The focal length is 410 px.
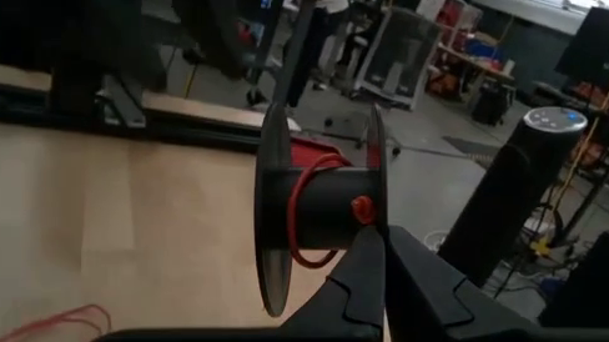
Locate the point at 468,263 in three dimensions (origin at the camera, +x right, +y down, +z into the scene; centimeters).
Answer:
(41.1, 23.3, 97.0)

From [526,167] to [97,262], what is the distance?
31.84 inches

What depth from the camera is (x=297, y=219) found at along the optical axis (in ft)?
0.408

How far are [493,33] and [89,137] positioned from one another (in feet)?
17.347

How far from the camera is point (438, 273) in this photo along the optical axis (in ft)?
0.232

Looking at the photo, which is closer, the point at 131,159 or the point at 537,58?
the point at 131,159

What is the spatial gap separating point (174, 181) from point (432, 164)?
3121 mm

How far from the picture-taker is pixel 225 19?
0.552ft

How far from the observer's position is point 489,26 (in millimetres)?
4838

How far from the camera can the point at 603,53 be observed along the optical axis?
2007mm

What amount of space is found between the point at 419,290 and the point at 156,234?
0.402 meters

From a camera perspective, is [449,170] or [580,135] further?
[449,170]

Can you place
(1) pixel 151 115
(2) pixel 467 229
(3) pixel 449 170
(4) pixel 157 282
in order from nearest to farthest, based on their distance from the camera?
(4) pixel 157 282 → (1) pixel 151 115 → (2) pixel 467 229 → (3) pixel 449 170

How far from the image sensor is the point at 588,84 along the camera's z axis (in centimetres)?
208.4

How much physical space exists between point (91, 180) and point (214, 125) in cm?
23.0

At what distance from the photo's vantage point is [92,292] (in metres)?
0.344

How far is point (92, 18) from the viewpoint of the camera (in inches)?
5.98

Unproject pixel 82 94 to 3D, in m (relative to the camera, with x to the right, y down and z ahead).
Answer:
(-0.276, -0.096, 0.535)

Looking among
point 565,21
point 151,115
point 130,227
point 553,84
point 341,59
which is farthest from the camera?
point 565,21

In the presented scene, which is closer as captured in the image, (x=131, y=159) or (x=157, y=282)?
(x=157, y=282)

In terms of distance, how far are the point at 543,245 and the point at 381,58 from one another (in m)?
1.706

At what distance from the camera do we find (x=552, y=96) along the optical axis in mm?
2227

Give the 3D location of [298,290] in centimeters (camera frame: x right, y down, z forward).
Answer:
(-0.4, 12.4, 42.1)
